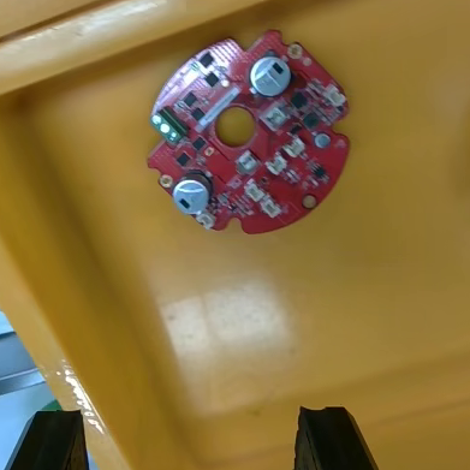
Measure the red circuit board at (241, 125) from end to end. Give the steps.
Real size ≈ 9.1 cm
Edges: (182, 66), (319, 203)
Apparent size = √((319 - 182)² + (203 - 66)²) = 194 px
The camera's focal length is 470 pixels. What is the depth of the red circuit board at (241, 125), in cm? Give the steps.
Depth = focal length · real size / apparent size = 470 · 9.1 / 194 = 22.0 cm
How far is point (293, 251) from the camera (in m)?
0.255
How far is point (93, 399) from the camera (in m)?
0.215
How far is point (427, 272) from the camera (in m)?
0.261
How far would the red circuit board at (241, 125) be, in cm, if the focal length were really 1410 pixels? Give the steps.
Depth = focal length · real size / apparent size = 1410 · 9.1 / 194 = 66.1 cm
